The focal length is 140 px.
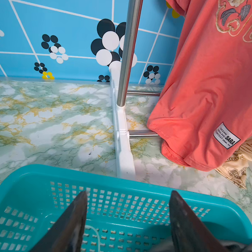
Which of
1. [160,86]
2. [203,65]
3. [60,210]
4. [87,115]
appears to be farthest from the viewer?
[160,86]

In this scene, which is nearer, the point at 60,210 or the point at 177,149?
the point at 60,210

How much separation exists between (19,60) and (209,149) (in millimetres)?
586

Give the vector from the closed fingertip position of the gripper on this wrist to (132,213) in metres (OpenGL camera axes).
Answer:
(0.012, -0.095, -0.153)

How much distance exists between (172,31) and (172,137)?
13.11 inches

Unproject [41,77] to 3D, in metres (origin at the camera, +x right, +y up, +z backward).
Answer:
(-0.292, 0.159, -0.477)

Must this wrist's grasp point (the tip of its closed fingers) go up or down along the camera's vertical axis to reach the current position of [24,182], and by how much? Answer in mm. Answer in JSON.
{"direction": "down", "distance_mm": 28}

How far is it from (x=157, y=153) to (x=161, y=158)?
0.02 meters

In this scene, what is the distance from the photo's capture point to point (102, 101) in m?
0.45

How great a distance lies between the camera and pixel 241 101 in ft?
0.92

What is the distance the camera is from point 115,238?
25.8cm

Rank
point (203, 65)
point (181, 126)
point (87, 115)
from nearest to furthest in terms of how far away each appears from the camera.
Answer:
point (203, 65)
point (181, 126)
point (87, 115)

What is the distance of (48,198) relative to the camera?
23.2 centimetres

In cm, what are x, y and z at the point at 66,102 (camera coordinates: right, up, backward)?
(-17.6, 6.6, -41.8)

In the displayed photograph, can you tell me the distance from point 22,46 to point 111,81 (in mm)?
277

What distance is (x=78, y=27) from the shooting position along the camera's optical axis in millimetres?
399

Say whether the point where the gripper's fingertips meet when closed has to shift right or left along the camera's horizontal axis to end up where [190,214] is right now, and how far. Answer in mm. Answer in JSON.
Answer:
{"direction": "right", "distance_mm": 33}

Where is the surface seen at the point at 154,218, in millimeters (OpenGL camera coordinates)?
(50, -153, -258)

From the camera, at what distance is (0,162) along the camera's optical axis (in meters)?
0.29

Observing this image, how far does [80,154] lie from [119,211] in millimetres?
150

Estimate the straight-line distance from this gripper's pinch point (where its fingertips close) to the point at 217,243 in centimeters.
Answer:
5.3

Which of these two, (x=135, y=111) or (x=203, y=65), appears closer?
(x=203, y=65)

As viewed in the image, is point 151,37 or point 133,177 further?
point 151,37

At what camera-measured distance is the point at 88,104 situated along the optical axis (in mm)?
431

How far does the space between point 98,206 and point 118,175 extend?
0.237 feet

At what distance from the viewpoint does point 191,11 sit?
1.056 ft

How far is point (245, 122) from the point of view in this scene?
0.897 ft
